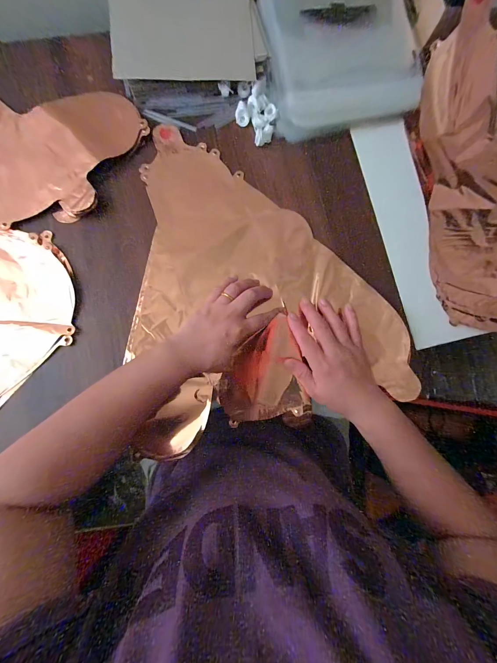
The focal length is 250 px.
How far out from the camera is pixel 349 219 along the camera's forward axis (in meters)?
0.36

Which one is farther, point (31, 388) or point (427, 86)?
point (427, 86)

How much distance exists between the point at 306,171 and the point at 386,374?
317 millimetres

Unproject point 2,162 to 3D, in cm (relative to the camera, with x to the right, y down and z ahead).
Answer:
(-33.3, -22.9, 33.7)

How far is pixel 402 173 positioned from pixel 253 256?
0.27 metres

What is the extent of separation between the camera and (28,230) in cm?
33.0

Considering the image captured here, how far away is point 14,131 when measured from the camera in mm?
347

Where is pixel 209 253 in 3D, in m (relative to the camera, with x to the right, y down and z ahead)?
(-0.055, -0.110, 0.351)

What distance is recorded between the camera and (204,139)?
365 millimetres

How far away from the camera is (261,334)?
1.002 feet

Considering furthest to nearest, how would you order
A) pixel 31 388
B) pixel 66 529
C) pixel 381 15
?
pixel 381 15 → pixel 31 388 → pixel 66 529

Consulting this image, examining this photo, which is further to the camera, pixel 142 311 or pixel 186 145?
pixel 186 145

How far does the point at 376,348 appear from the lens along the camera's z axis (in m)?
0.35

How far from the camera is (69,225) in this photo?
13.27 inches

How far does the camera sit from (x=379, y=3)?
0.36 m

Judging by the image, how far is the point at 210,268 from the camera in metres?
0.35

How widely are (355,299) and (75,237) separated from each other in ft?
1.28

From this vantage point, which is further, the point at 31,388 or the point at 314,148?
the point at 314,148

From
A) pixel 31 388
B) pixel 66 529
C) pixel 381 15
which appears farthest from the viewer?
pixel 381 15

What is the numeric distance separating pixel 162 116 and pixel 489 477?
3.446 ft

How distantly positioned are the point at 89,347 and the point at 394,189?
491 mm

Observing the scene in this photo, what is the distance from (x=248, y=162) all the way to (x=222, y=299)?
21.7 centimetres

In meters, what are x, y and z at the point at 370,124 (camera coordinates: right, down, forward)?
(0.189, -0.320, 0.384)
